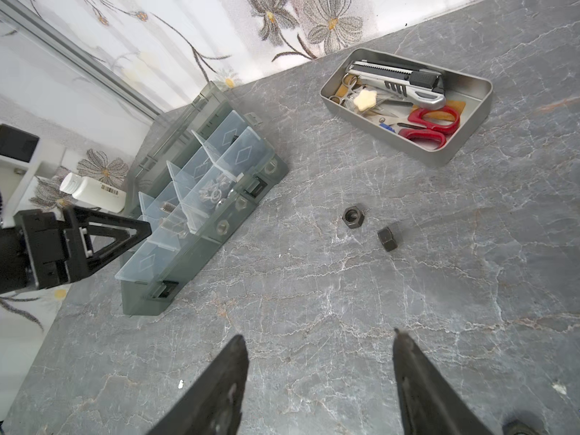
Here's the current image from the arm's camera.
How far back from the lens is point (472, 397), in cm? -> 17.0 cm
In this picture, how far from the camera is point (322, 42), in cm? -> 43.7 cm
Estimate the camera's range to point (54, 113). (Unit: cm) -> 62.9 cm
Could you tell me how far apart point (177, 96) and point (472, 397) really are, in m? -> 0.805 m
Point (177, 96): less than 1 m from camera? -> Yes
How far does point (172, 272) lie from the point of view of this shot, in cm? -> 36.2 cm
